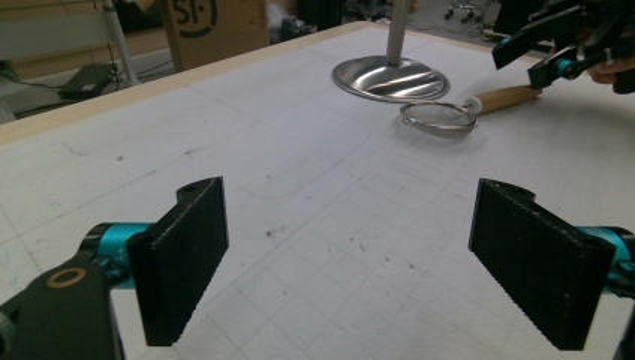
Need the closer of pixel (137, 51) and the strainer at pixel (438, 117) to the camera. strainer at pixel (438, 117)
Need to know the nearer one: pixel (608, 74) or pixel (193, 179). pixel (193, 179)
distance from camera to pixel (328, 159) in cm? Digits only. 27.5
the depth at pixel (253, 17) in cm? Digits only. 175.1
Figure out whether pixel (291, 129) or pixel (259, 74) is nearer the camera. pixel (291, 129)
